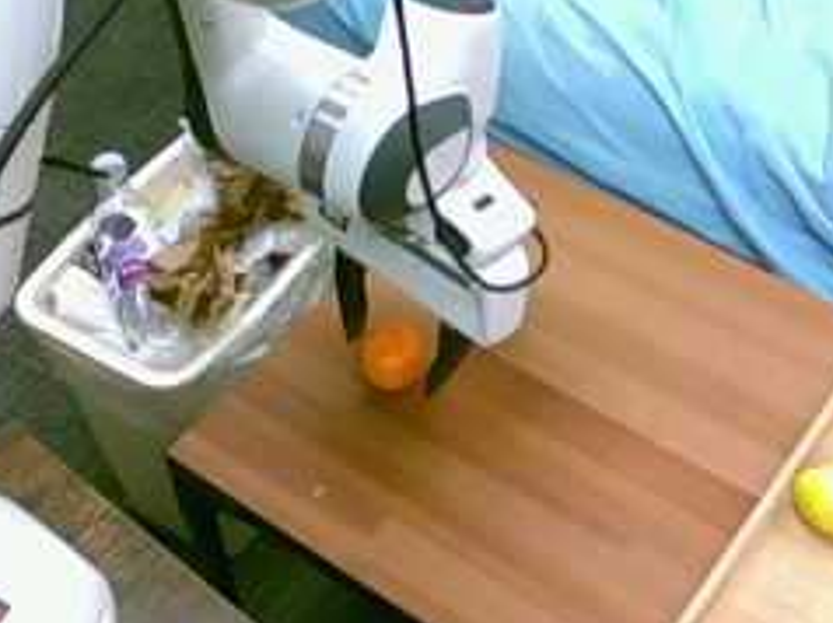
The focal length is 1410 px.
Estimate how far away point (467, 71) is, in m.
0.926
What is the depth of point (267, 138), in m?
0.902
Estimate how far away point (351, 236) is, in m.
1.102
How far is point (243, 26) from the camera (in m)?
0.835
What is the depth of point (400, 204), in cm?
89.1
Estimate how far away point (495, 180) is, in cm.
102.9
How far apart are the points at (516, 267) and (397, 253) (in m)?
0.102
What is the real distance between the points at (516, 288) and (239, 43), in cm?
29.7
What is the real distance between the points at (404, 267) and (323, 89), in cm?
21.9
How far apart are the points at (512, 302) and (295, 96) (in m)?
0.243
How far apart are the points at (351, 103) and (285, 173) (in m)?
0.066
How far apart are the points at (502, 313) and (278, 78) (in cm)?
25.1
